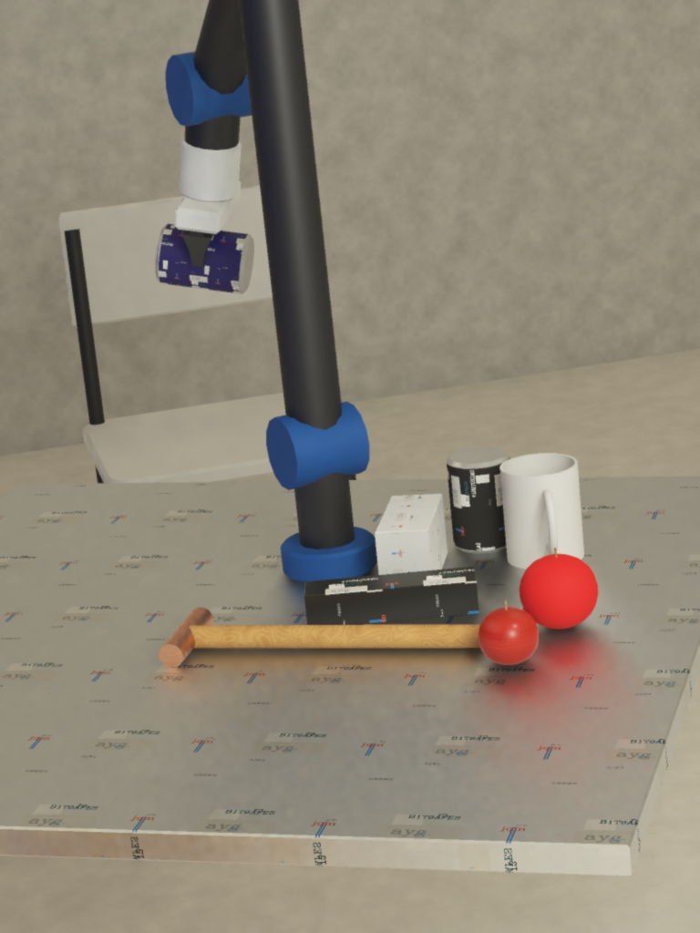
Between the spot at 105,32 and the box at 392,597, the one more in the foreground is the box at 392,597.
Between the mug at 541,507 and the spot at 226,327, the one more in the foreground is the mug at 541,507.
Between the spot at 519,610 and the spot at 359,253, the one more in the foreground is the spot at 519,610.
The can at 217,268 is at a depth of 294 centimetres.
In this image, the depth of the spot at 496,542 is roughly 281 centimetres.
